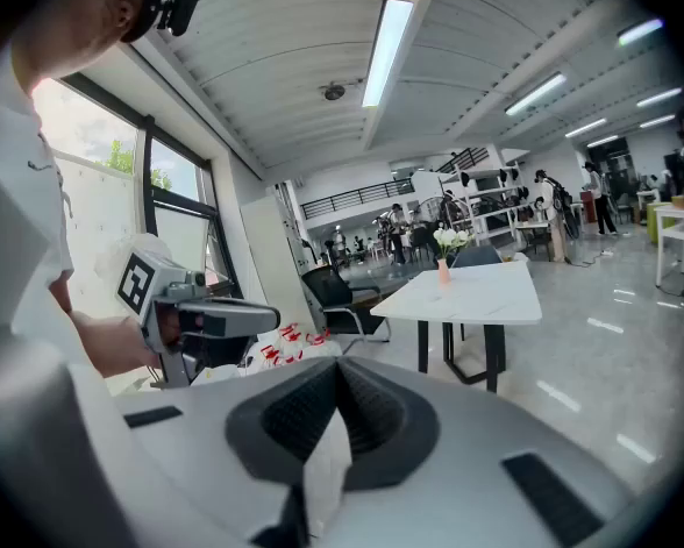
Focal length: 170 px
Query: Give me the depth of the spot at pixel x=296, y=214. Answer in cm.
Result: Roughly 495.2 cm from the viewpoint.
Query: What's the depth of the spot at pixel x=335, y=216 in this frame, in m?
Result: I'd estimate 4.963 m.
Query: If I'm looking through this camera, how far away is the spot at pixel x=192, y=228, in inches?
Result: Depth: 55.3 in.
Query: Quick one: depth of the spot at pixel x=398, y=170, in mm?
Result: 5045 mm or so.
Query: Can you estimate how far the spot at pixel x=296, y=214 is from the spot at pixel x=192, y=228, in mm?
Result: It's about 3786 mm.
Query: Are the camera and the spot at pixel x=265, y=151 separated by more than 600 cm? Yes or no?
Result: No.
